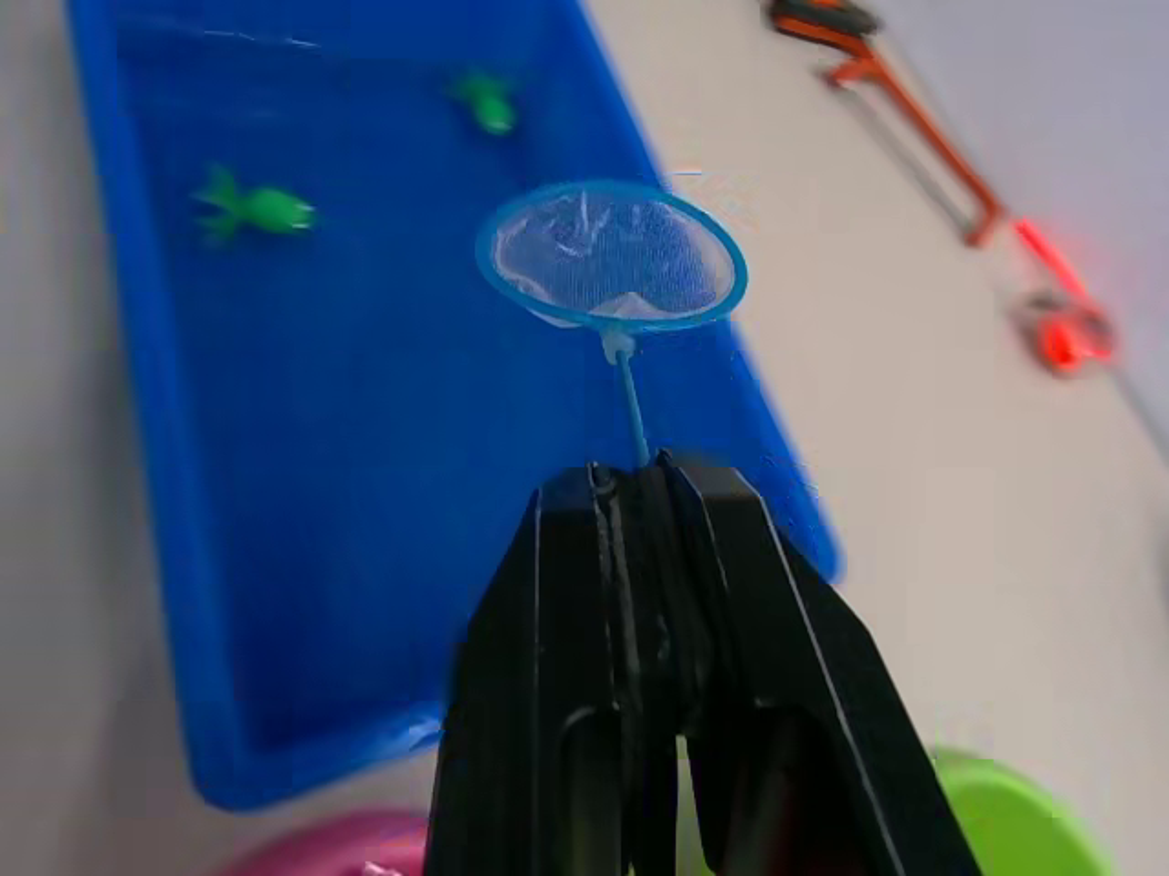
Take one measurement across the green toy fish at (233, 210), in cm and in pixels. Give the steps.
Actual size ≈ 3.6 cm
Edge pixels: (196, 195), (291, 233)
Size in pixels = √((291 − 196)² + (233 − 195)²) = 102 px
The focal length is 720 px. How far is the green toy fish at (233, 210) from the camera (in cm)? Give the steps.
Distance = focal length × actual size ÷ size in pixels = 720 × 3.6 ÷ 102 = 25.4 cm
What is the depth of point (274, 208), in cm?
25.9
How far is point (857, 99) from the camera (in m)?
0.569
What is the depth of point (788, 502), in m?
0.249
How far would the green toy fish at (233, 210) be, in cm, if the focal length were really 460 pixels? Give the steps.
Distance = focal length × actual size ÷ size in pixels = 460 × 3.6 ÷ 102 = 16.2 cm
